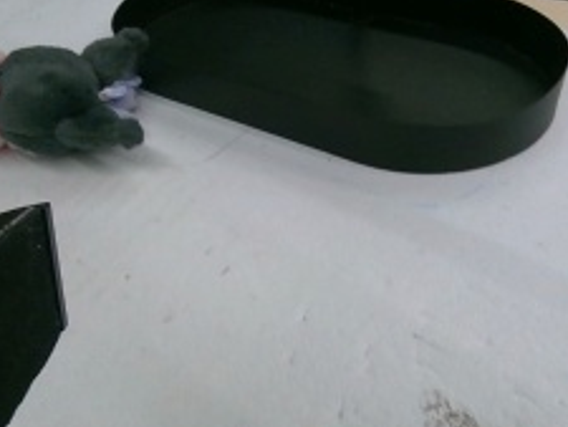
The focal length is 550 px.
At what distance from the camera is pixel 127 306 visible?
0.757 feet

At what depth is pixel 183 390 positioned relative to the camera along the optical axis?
20.2 centimetres

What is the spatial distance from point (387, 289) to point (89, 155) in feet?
0.604

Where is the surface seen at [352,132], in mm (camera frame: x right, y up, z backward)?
(33, 40, -274)

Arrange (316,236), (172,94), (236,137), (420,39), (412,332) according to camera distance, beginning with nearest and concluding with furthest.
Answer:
(412,332) → (316,236) → (236,137) → (172,94) → (420,39)

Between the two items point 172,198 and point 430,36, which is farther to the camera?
point 430,36

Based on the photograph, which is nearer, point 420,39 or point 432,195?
point 432,195

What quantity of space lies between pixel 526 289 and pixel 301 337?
0.092 m

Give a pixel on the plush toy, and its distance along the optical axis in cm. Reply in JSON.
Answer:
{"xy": [23, 94], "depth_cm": 27.7}

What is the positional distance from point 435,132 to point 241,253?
10.6 centimetres

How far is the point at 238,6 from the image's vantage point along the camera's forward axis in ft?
1.396

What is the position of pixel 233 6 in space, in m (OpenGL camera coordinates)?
(-0.040, 0.163, -0.426)

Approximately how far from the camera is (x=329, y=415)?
19.2cm

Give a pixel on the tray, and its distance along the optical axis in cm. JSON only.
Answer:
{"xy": [485, 137], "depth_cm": 26.0}

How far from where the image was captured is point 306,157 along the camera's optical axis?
0.291 m

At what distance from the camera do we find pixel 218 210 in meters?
0.268

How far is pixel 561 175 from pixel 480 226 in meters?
0.054

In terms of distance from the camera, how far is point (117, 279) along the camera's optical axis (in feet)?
0.793

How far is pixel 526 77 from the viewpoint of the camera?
1.066 feet
